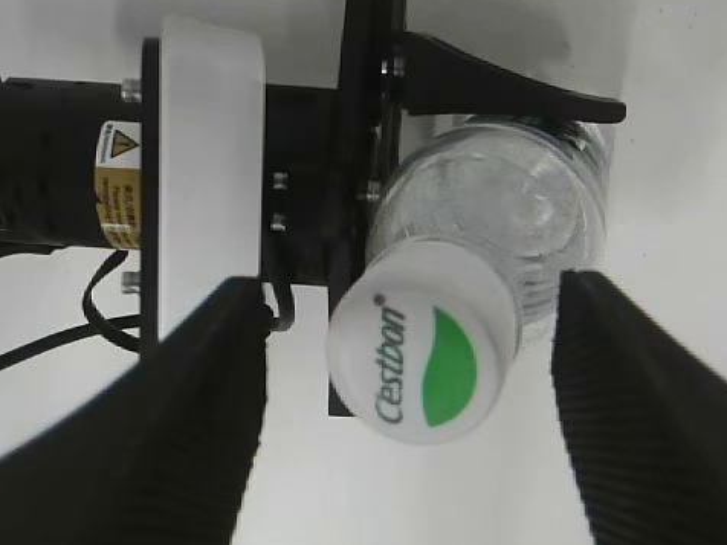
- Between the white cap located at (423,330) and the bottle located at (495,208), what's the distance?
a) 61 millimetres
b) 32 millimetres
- a)
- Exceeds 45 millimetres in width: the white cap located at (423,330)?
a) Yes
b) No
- b)
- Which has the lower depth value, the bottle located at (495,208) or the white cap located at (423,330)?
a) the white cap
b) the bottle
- a)
